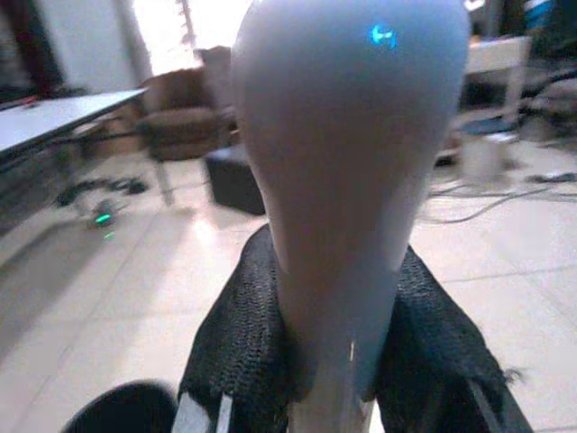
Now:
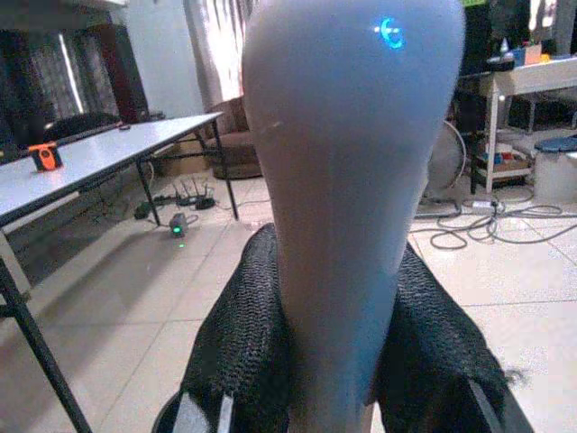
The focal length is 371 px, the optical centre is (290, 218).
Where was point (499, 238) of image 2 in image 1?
[428, 218]
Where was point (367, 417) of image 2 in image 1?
on the gripper
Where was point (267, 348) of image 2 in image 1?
on the gripper
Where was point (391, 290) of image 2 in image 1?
on the gripper
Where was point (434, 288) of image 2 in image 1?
on the gripper
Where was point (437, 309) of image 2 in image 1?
on the gripper
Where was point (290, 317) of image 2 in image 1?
on the gripper
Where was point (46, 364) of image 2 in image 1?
out of view
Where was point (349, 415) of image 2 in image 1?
on the gripper
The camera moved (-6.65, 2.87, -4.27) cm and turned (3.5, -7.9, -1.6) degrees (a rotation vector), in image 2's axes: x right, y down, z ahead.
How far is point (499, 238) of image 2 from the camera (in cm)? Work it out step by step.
Same point in image 1: (428, 218)
Lens distortion: small
With the camera's turn undone = (428, 218) rotated by (-3.5, 7.9, 1.6) degrees = (490, 246)
Shift in x = 490 − 499 = -9 px, too small to triangulate
Estimated depth ≈ 155.8 cm
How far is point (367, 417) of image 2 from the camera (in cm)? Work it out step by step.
Same point in image 1: it moves with the camera, so can't triangulate
Estimated depth ≈ 7.4 cm
